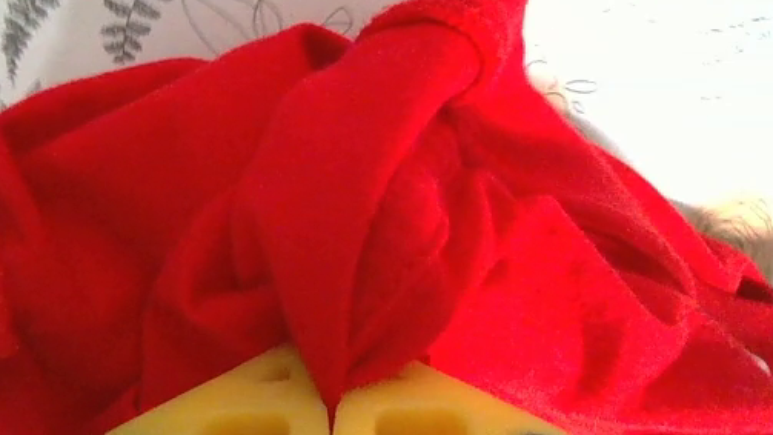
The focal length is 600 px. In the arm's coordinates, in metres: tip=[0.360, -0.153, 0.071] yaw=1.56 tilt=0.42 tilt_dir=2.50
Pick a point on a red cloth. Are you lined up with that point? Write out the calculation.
Red cloth: pixel (377, 202)
Spot straight below the gripper: (270, 270)
Gap right in the image ≈ 0.005 m
Gap up in the image ≈ 0.028 m
Image right, in the arm's axes = (cos(yaw), sin(yaw)) = (cos(1.56), sin(1.56)) = (0.011, 1.000)
Image up, in the arm's axes = (-sin(yaw), cos(yaw)) = (-1.000, 0.011)
Move = gap right · image right + gap up · image up = 0.005 · (0.011, 1.000) + 0.028 · (-1.000, 0.011) = (-0.028, 0.005) m
New position = tip + move = (0.360, -0.153) + (-0.028, 0.005) = (0.332, -0.148) m
Length of the move = √((-0.028)² + 0.005²) = 0.028 m
Lined up (within 0.02 m)? 0.028 ≥ 0.02, so no
